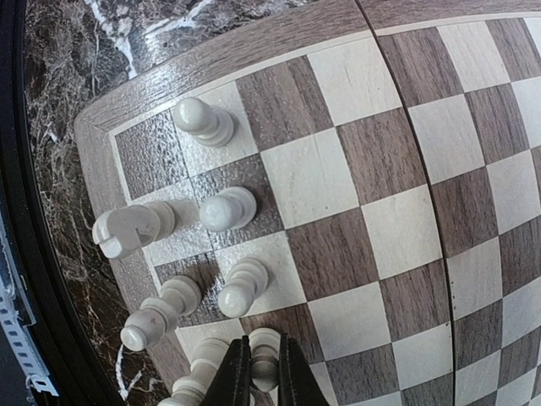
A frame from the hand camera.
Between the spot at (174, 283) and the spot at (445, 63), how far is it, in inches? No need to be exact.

About 6 inches, straight-line.

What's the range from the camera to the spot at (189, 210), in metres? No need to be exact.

It's about 0.11 metres away.

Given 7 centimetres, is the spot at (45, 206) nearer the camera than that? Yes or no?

no

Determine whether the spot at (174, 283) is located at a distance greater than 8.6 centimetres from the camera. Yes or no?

yes

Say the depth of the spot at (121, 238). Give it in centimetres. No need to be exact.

Depth: 8 centimetres.

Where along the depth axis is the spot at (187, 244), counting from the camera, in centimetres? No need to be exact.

About 12 centimetres from the camera.

